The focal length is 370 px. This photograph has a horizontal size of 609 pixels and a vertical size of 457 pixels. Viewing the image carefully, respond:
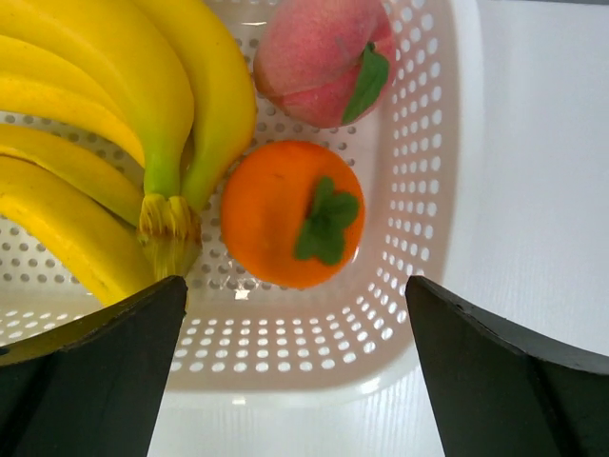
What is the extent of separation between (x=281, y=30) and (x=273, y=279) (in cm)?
13.3

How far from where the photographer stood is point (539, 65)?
25.0 cm

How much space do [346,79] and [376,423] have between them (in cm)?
23.2

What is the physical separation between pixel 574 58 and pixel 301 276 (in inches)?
9.37

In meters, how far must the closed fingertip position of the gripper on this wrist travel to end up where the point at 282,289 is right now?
0.109

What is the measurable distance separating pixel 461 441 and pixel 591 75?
0.886 feet

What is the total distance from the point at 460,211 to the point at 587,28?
19.2cm

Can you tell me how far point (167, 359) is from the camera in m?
0.129

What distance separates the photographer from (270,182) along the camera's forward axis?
0.631ft

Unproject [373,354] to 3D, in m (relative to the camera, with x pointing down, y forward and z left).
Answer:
(0.062, 0.189, -0.035)

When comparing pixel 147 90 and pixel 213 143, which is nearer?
pixel 147 90

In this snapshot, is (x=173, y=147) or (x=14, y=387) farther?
(x=173, y=147)

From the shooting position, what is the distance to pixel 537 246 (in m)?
0.260

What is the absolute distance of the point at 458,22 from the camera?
0.537ft

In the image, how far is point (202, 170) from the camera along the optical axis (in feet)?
0.591

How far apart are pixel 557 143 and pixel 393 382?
20.3cm

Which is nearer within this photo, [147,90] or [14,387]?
[14,387]

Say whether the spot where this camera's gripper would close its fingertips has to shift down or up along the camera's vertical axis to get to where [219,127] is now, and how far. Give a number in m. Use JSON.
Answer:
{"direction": "up", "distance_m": 0.070}

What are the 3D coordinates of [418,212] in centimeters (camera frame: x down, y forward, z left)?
(-1.0, 20.0, -6.1)

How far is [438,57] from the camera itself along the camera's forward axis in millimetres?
179

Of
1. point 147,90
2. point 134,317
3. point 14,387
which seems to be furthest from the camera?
point 147,90

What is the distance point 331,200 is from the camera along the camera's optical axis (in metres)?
0.196

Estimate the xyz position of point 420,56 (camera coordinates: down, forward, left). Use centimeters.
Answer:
(-9.2, 19.4, -6.1)

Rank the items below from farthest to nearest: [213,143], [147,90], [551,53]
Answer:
[551,53] > [213,143] > [147,90]

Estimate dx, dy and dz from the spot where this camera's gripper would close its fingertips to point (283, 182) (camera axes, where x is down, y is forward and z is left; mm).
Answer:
(-46, 43, 7)

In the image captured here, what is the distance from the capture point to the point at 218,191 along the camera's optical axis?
0.245m

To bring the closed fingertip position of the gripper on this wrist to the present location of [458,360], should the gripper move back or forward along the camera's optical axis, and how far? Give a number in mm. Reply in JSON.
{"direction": "back", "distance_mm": 47}
